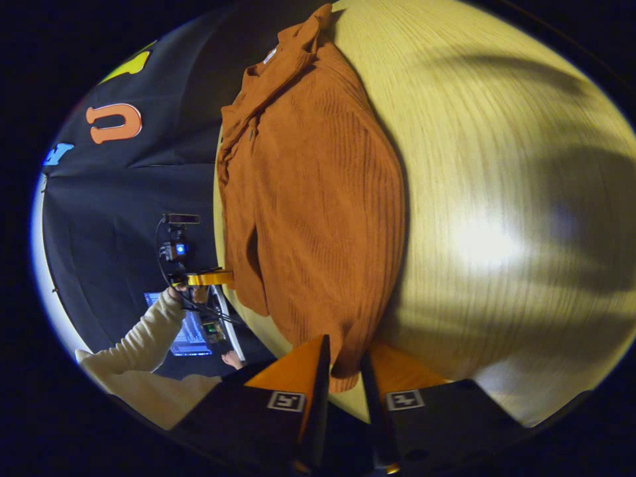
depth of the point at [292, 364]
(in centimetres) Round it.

9 centimetres

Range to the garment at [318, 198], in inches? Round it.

6 inches

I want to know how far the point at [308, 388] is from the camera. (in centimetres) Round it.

7 centimetres

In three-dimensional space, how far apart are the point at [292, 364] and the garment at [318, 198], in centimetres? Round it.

12 centimetres

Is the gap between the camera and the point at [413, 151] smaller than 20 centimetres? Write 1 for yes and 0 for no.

1

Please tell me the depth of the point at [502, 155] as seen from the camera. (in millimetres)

57 millimetres

